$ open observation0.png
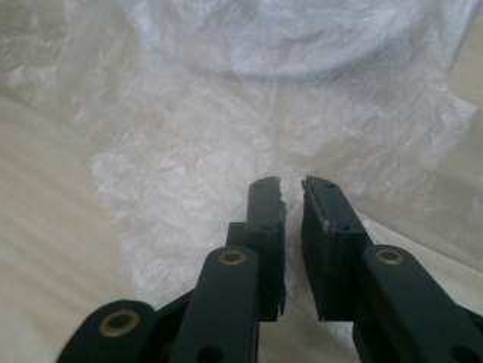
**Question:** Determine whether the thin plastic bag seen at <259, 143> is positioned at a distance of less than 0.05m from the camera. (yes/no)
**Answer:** No.

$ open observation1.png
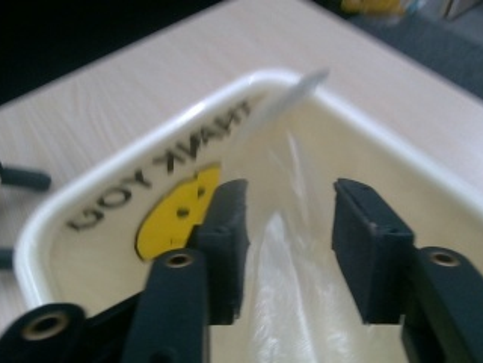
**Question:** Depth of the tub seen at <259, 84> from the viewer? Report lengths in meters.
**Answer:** About 0.177m.

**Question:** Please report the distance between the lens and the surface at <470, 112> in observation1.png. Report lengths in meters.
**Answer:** About 0.330m.

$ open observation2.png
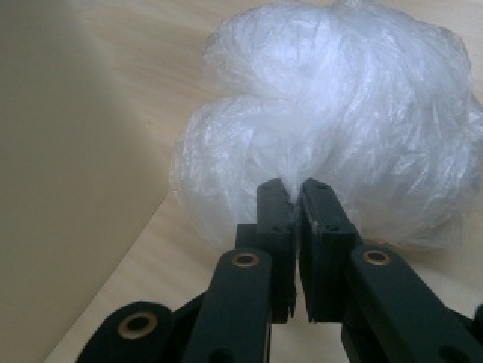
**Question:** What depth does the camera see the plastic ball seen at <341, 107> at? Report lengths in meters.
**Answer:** About 0.111m.

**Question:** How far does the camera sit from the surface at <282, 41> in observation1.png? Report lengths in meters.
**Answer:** About 0.433m.

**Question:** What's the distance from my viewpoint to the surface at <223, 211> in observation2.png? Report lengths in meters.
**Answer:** About 0.112m.

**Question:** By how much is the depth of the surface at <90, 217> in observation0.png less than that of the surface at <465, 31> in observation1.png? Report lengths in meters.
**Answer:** 1.220m.

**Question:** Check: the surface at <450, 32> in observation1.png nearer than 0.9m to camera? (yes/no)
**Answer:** No.

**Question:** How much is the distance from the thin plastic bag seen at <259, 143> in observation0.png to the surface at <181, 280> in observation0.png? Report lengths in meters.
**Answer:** About 0.049m.

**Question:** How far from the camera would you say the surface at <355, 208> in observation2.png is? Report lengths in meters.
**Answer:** About 0.109m.

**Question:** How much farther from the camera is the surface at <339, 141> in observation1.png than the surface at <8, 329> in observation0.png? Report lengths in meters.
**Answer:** 0.061m.

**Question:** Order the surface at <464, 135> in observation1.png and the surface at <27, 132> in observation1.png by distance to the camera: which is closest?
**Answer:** The surface at <464, 135> in observation1.png.

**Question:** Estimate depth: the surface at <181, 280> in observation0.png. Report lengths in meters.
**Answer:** About 0.089m.

